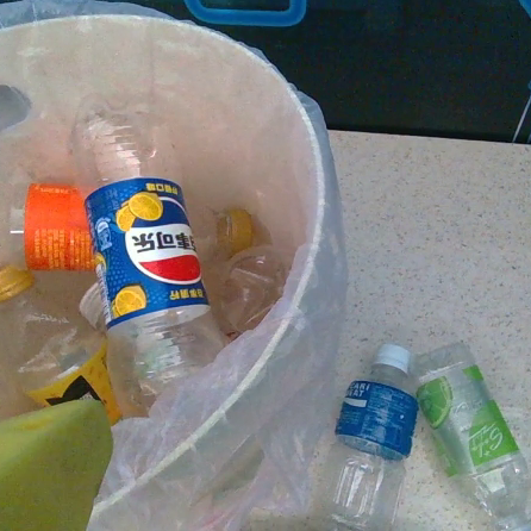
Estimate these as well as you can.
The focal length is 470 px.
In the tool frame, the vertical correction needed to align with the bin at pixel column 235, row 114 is 22 millimetres up.
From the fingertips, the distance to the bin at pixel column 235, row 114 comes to 225 millimetres.
